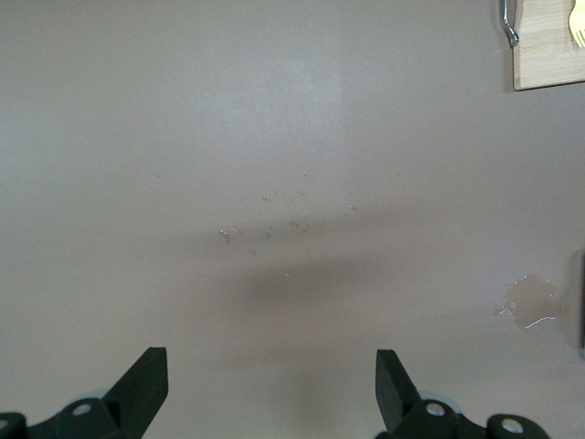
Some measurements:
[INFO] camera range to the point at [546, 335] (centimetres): 59.2
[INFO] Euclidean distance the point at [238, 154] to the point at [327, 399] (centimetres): 44.0
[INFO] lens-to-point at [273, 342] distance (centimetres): 59.0
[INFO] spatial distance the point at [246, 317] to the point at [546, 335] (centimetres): 50.5
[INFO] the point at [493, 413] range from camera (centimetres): 62.0
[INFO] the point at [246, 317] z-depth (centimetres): 58.1
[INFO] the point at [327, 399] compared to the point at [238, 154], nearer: point at [238, 154]
